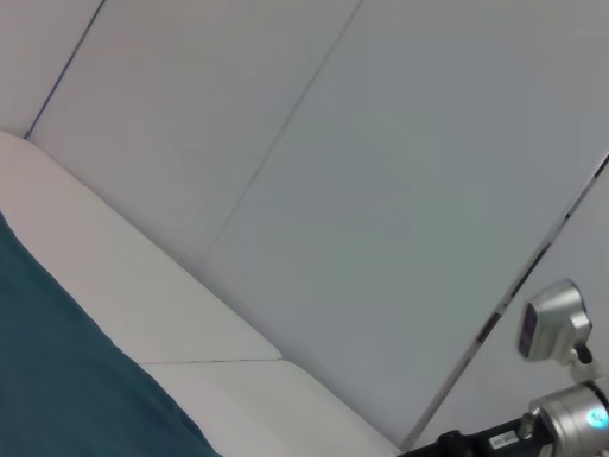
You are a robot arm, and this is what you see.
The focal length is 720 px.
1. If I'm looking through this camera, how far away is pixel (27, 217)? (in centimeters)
~83.8 centimeters.
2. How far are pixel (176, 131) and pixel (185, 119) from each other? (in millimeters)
~22 millimeters.
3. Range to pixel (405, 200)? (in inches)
~35.2 inches.
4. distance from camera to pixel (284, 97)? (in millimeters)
~973 millimeters.
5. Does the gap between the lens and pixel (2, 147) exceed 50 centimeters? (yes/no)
Yes.
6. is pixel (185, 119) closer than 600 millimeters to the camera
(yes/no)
No.
